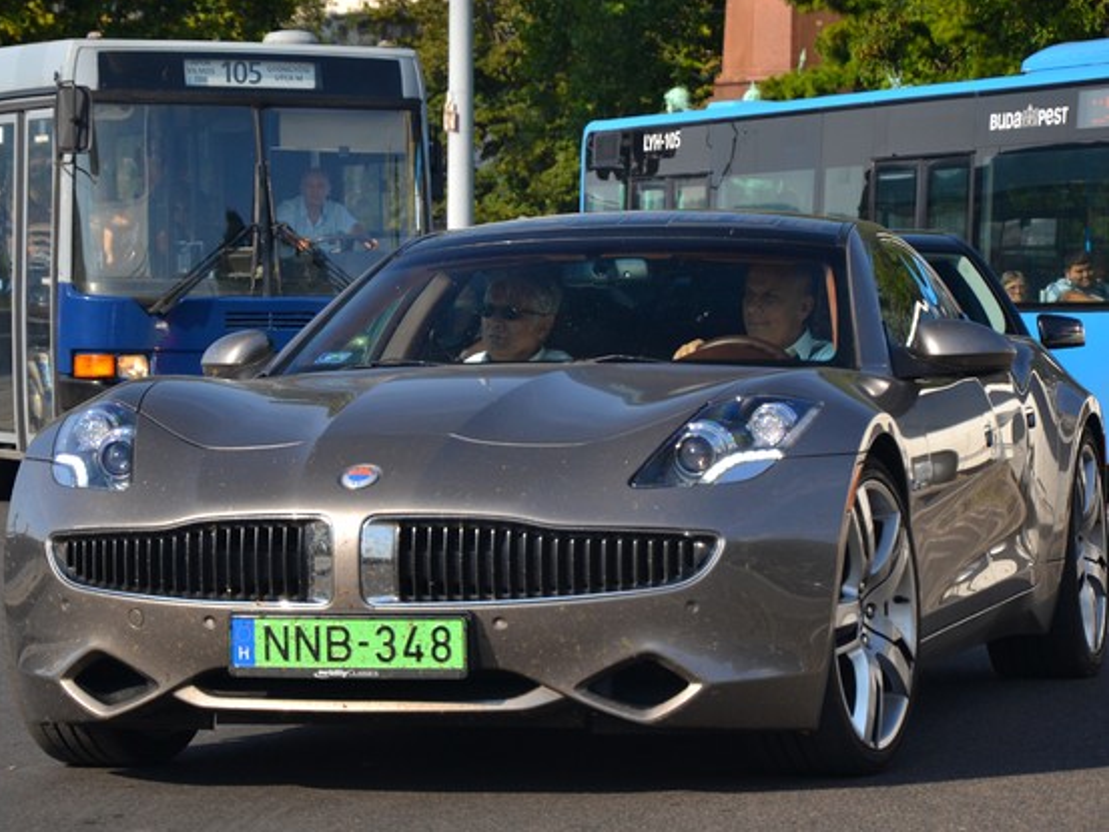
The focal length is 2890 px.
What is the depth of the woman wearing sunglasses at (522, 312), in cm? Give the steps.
Opposite edges: (461, 356), (570, 356)
Physical size ~ 29.5 cm
Size in the image = 570 - 461 = 109 px
Distance = focal length * physical size / size in the image = 2890 * 29.5 / 109 = 782.2 cm
